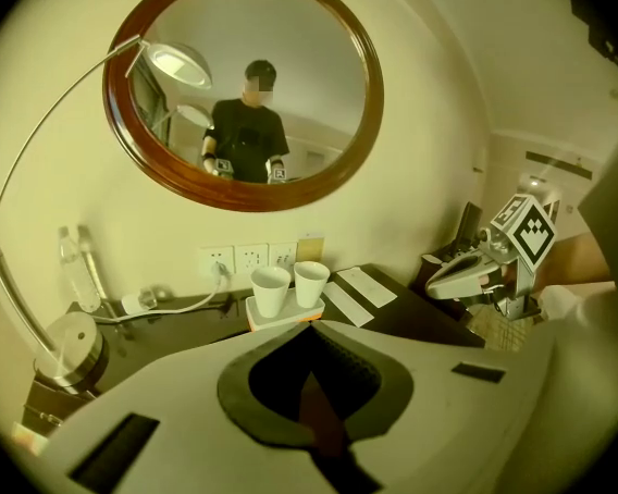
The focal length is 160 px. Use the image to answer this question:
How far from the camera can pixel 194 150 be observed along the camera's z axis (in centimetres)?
27.4

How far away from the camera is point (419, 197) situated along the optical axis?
79.5cm

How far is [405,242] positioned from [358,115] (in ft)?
2.40

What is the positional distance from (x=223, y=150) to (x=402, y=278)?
1219 mm

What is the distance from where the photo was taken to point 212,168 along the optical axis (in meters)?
0.31

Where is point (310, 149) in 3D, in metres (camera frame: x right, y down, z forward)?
(0.005, -0.266, 0.403)

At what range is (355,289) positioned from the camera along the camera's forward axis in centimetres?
55.3

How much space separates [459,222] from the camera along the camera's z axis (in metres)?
1.52

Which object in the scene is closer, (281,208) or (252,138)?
(252,138)

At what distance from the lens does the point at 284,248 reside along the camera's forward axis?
497 mm

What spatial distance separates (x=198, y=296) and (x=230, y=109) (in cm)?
49.3

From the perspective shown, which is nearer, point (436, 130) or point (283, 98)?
point (283, 98)

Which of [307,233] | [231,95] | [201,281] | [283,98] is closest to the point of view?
[231,95]

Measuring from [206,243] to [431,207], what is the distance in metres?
1.23

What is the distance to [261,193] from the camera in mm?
378

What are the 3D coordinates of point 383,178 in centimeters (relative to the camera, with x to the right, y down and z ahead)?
(30.3, -27.3, 59.7)

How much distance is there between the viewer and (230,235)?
0.40 meters

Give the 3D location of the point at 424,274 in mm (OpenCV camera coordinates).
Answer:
(884, 222, 1100)

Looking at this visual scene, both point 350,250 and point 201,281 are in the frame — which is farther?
point 350,250

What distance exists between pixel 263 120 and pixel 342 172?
26.8 centimetres

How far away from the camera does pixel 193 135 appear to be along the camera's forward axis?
0.857 feet

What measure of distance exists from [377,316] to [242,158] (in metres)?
0.55

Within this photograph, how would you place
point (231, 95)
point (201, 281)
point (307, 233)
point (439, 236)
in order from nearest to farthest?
point (231, 95), point (201, 281), point (307, 233), point (439, 236)
